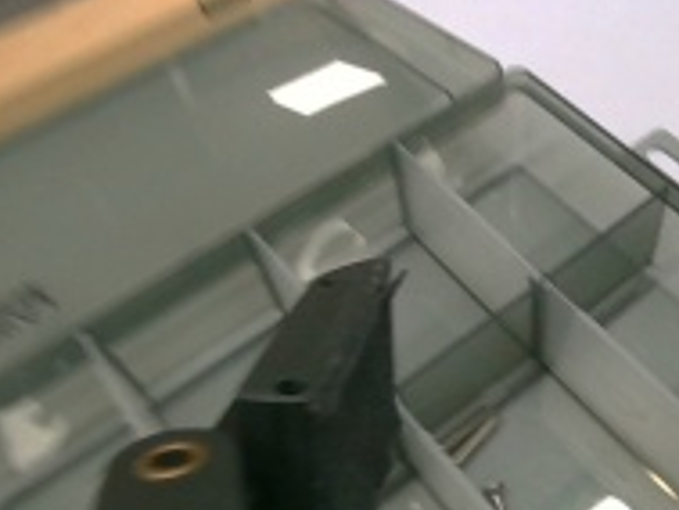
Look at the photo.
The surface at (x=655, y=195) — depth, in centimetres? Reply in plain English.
Maybe 20.0cm.
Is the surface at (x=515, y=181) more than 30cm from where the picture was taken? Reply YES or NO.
NO.
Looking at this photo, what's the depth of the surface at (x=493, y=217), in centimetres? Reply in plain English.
I'd estimate 25.4cm.
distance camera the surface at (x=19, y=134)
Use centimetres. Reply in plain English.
Approximately 30.7cm.
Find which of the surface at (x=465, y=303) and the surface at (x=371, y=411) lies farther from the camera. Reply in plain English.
The surface at (x=465, y=303) is the more distant one.
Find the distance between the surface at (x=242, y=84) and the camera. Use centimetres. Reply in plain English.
I'd estimate 30.6cm.
